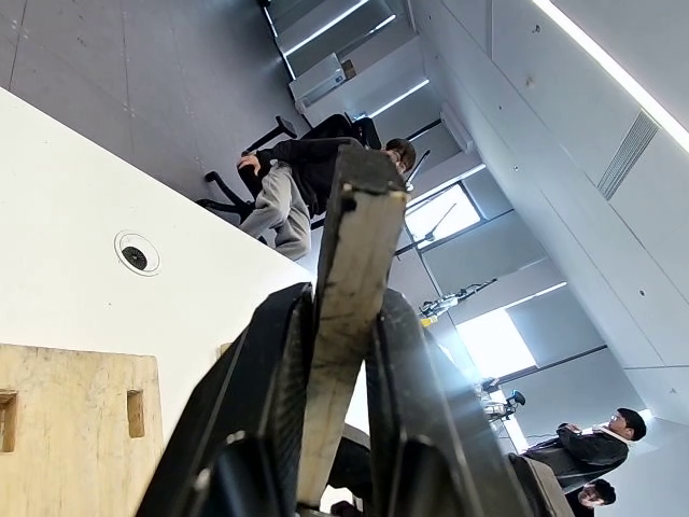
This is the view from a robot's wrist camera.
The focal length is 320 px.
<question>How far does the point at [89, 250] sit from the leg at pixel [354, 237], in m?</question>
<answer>About 0.355 meters.</answer>
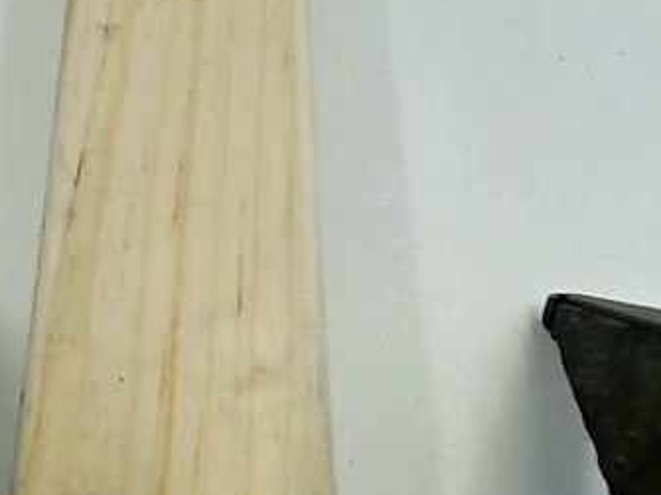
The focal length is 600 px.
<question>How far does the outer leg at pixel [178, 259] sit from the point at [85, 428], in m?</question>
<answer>About 0.024 meters.</answer>
